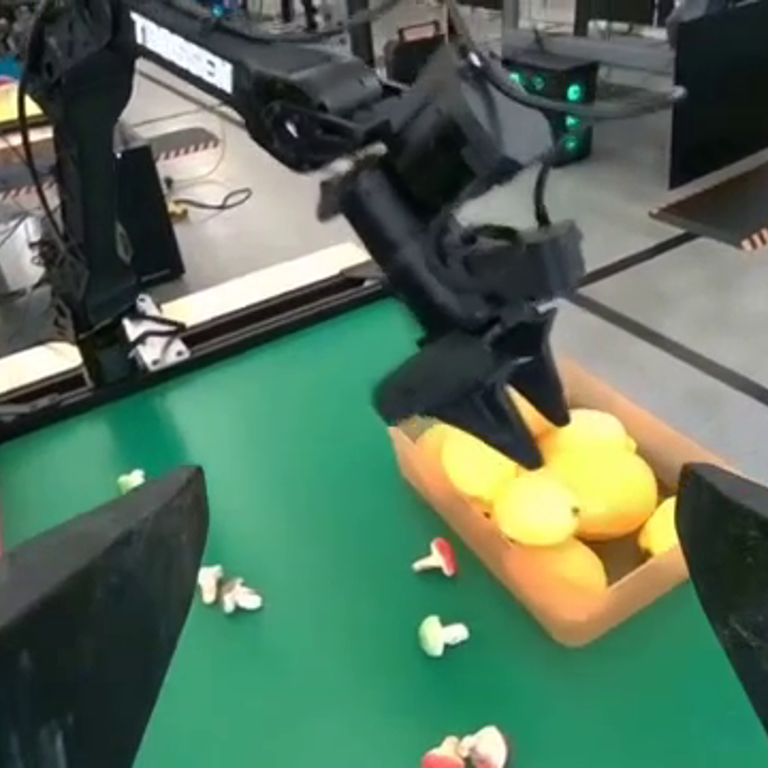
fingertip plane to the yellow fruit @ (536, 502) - 337 mm
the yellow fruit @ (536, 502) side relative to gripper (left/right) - right
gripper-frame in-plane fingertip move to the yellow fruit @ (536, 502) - right 99 mm and down 197 mm
